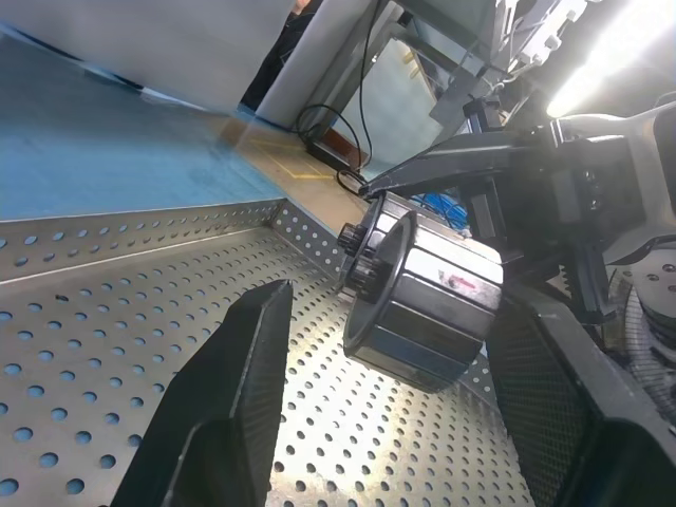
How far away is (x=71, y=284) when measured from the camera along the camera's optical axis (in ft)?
0.757

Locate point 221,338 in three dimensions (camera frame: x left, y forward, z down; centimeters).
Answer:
(2.1, 7.7, 1.5)

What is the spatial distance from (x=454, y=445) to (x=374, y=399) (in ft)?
0.256

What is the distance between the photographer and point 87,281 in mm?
240

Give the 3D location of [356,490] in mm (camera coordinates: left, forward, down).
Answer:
(-11, 231, 132)

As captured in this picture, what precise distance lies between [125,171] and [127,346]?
8.46 inches

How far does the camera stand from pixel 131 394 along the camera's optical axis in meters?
0.197

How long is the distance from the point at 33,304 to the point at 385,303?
20.0 cm

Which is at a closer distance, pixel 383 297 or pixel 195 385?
pixel 195 385

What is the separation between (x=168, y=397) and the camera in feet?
0.215

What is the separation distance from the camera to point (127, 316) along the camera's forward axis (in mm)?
236

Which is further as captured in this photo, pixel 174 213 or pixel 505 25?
pixel 505 25

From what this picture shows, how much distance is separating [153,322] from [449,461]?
0.769ft

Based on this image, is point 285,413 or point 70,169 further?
point 70,169

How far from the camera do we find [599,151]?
151mm

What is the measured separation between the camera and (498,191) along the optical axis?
0.163 metres

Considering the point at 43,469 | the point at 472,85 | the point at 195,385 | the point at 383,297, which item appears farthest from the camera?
the point at 472,85

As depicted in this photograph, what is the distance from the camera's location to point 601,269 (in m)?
0.153

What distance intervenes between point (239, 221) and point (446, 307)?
1.106 feet

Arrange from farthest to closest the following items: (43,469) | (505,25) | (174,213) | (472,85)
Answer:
(472,85) > (505,25) > (174,213) > (43,469)

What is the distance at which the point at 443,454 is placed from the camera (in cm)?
30.8

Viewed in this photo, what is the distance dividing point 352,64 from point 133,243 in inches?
35.77

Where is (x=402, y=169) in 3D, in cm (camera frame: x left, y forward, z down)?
(-2.2, 13.7, -2.8)
